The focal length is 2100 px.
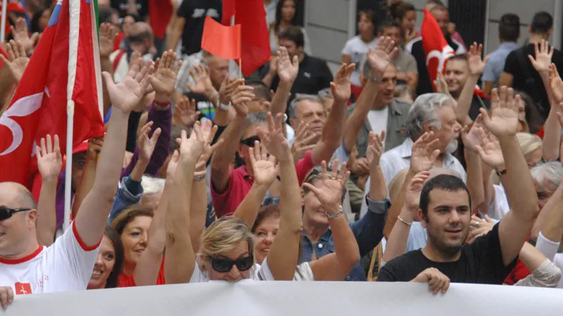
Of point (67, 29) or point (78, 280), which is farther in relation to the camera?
point (67, 29)

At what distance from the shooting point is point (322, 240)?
11.6 meters

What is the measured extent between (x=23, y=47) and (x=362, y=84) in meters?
6.62

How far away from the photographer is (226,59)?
18547 mm

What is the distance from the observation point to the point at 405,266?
9766 millimetres

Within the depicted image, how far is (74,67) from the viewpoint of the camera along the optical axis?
36.1ft

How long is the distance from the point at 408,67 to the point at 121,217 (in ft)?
34.5

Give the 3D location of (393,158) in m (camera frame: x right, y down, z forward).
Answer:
(0.79, 0.00, 14.70)

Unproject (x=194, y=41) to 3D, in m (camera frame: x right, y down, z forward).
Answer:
(-0.93, -1.24, 22.22)

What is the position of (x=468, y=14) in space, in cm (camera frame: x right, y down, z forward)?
(234, -180, 2628)

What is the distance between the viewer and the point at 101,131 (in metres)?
11.4

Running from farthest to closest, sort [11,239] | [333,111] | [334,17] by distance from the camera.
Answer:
[334,17], [333,111], [11,239]

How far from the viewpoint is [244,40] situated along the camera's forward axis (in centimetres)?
1612

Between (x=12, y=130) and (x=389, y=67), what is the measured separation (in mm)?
5741

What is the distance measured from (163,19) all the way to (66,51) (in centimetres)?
1178

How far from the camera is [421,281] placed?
8.95 m

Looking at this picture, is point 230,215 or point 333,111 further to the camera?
point 333,111

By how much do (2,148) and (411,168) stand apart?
241 cm

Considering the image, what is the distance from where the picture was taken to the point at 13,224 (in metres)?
9.01

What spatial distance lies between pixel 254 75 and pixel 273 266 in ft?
35.8

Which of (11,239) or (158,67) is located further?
(158,67)

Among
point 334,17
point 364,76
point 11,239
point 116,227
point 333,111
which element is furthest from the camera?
point 334,17

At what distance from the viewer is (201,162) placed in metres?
10.9
